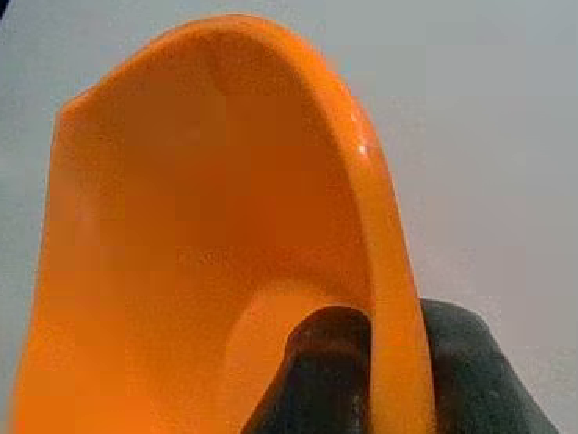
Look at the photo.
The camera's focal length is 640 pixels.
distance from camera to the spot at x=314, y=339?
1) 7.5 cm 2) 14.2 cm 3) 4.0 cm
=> 1
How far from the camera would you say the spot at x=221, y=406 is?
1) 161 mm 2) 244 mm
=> 1
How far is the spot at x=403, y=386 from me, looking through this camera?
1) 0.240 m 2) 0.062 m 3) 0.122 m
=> 2
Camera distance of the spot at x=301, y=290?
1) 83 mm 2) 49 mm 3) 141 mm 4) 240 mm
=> 3
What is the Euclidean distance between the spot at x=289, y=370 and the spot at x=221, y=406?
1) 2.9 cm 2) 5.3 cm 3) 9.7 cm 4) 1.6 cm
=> 3
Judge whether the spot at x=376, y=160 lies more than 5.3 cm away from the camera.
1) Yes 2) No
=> 1
